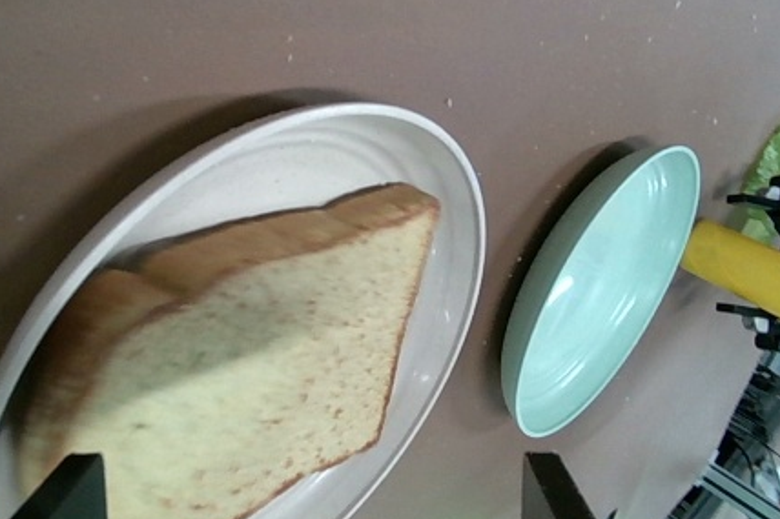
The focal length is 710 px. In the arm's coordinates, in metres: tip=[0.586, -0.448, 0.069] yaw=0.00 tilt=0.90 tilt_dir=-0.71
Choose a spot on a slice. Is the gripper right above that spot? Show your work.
Slice: at (232, 374)
Where the gripper would land: (183, 341)
Error right in the picture: about 0.012 m
Error up in the picture: about -0.023 m
Picture right, in the arm's axes = (cos(yaw), sin(yaw)) = (cos(0.00), sin(0.00)) = (1.000, 0.000)
Picture up, in the arm's axes = (-sin(yaw), cos(yaw)) = (0.000, 1.000)
Move = error right * picture right + error up * picture up = 0.012 * (1.000, 0.000) + (-0.023) * (0.000, 1.000) = (0.012, -0.023) m
Target = tip + move = (0.586, -0.448) + (0.012, -0.023) = (0.598, -0.471) m
Length of the move = sqrt(0.012^2 + (-0.023)^2) = 0.026 m
Lined up (within 0.02 m)? 0.026 >= 0.02, so no
